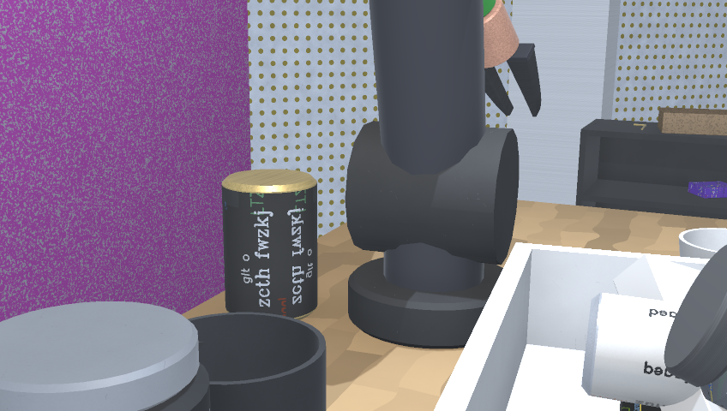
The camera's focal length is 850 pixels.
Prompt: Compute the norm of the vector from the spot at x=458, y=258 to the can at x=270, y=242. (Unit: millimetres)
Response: 140 mm

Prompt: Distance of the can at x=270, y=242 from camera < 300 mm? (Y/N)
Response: N

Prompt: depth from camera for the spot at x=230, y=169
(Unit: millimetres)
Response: 1193 mm

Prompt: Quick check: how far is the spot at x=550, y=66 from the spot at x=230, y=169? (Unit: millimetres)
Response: 1893 mm

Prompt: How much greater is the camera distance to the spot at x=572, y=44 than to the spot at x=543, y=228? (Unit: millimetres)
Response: 1858 mm

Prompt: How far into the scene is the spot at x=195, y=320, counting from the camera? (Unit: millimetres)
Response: 431 mm

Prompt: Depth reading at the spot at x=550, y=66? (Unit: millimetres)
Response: 2852 mm

